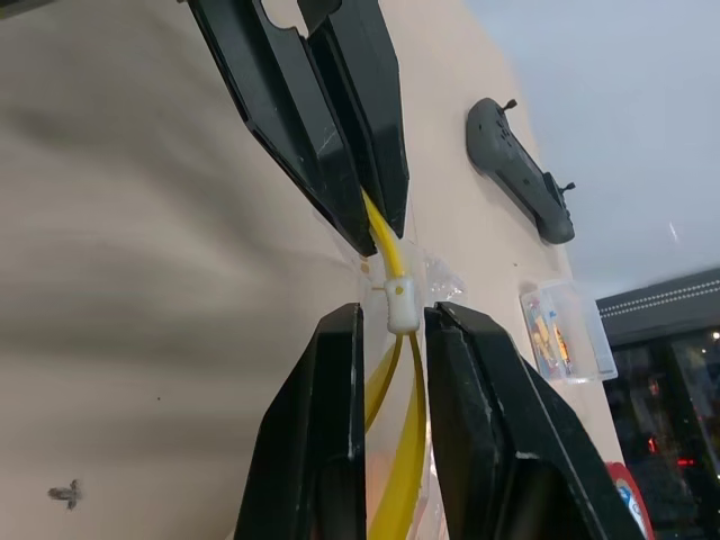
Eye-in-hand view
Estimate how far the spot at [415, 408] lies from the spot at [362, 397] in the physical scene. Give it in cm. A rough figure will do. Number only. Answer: 3
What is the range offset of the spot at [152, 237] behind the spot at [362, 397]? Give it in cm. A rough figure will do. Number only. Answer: 9
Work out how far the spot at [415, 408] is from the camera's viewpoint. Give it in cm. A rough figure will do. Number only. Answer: 9
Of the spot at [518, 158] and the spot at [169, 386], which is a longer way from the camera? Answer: spot at [518, 158]
